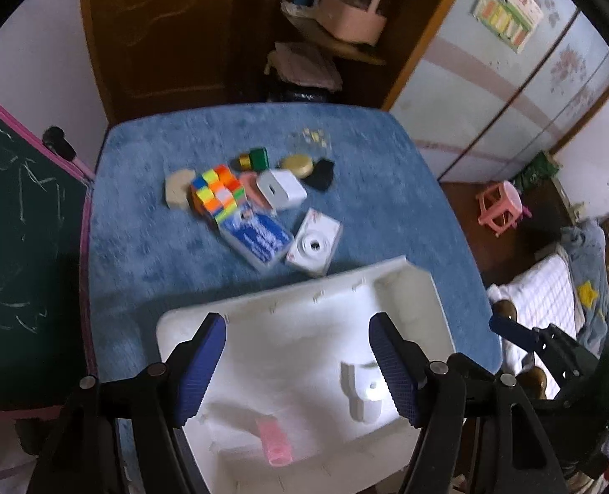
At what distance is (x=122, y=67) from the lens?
0.799 m

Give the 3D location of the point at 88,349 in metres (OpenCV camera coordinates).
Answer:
(-0.405, 0.193, 0.326)

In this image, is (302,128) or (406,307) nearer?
(406,307)

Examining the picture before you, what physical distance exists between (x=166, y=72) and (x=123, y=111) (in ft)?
1.157

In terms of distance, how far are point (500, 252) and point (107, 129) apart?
2.717 metres

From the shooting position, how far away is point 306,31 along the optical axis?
663mm

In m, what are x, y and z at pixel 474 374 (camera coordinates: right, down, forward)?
(0.113, 0.083, 0.127)

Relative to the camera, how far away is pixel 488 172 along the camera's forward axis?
5.227 ft

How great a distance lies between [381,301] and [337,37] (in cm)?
87.3

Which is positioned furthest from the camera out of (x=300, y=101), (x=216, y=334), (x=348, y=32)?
(x=300, y=101)

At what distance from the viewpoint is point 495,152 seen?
1.319 metres

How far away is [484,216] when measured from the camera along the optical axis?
1.490 meters

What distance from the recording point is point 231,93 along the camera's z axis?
1231 millimetres

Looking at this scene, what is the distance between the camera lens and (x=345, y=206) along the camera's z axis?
41.2 cm

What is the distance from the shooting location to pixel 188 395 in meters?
0.069

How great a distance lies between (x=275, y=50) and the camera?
97.7 cm

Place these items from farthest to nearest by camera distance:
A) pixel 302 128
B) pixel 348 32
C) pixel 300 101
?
pixel 300 101 > pixel 348 32 > pixel 302 128

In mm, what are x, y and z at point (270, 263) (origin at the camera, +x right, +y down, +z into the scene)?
(-41, 20, 310)

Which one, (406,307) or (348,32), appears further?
(348,32)

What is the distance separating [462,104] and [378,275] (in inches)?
42.36

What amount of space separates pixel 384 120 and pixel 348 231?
1.150 ft

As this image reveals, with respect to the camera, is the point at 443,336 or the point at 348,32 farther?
the point at 348,32

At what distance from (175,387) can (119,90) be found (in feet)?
5.045
